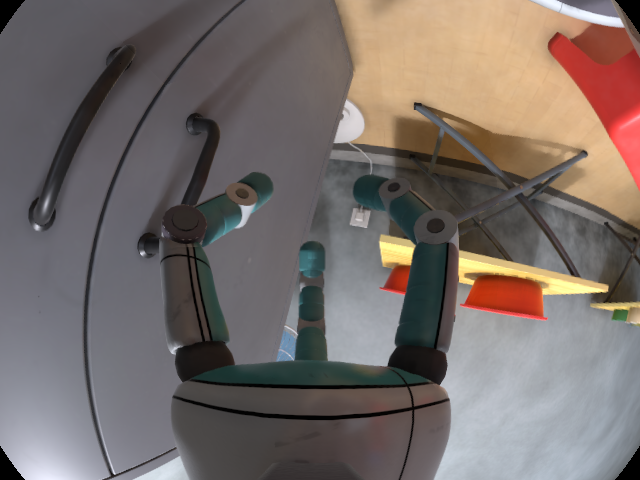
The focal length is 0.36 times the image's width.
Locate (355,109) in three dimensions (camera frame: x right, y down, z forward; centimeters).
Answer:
(12.7, -46.6, 72.2)

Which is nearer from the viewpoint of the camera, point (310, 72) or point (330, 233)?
point (310, 72)

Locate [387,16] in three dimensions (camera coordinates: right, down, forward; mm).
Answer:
(160, -529, 341)

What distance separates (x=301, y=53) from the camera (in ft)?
0.912

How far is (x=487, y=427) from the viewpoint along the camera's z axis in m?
0.637

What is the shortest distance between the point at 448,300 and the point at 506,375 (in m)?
1.224

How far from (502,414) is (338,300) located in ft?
3.514

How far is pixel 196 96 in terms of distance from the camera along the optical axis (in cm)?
15.3

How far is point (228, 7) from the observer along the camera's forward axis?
0.132 m

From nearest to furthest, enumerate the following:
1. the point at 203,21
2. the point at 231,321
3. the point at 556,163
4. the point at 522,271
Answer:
the point at 203,21 → the point at 231,321 → the point at 522,271 → the point at 556,163

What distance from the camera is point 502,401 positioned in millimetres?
654

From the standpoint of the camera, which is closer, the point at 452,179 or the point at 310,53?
the point at 310,53

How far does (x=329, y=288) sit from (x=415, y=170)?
708 mm

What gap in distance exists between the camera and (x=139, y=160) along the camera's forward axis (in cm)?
12.4

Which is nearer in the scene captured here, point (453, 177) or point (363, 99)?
point (363, 99)

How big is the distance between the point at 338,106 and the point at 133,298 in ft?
1.745

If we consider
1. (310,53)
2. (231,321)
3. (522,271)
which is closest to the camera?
(231,321)

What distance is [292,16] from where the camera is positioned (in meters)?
0.223

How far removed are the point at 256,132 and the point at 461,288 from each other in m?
0.989

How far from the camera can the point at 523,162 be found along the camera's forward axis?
633mm

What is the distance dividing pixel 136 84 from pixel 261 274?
0.919 feet

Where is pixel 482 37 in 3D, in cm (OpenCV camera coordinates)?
(38.5, -47.9, 28.8)

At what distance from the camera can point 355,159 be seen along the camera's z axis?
1112 millimetres
